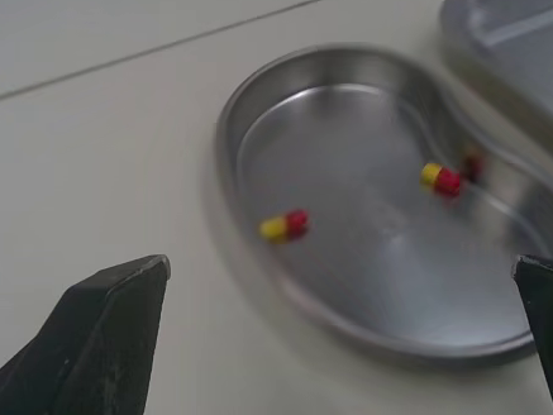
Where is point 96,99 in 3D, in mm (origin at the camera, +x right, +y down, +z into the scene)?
(-91, -55, 261)

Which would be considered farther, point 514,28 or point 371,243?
point 514,28

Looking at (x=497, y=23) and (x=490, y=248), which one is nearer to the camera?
(x=490, y=248)

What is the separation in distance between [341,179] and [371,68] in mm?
63

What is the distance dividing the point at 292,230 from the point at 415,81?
9.7cm

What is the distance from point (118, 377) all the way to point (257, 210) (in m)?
0.14

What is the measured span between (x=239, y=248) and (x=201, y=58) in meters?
0.13

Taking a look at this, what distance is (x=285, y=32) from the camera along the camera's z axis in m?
0.29

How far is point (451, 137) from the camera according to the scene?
0.21m

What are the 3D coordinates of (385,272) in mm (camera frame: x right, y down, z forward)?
(42, 25, 191)

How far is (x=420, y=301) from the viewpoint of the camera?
18.0cm

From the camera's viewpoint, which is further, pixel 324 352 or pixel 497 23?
pixel 497 23

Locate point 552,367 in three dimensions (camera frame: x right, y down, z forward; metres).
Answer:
(0.049, 0.028, 0.084)

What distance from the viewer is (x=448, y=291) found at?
181 millimetres

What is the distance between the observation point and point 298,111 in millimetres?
242

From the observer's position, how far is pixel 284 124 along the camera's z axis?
0.783ft

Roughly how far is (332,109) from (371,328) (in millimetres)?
112

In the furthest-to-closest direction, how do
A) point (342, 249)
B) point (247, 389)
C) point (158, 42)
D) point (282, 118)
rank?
point (158, 42), point (282, 118), point (342, 249), point (247, 389)

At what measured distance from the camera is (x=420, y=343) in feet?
0.55

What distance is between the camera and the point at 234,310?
180 millimetres

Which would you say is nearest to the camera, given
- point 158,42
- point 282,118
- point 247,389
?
point 247,389

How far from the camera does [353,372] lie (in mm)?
163

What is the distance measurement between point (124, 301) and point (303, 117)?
0.18 m
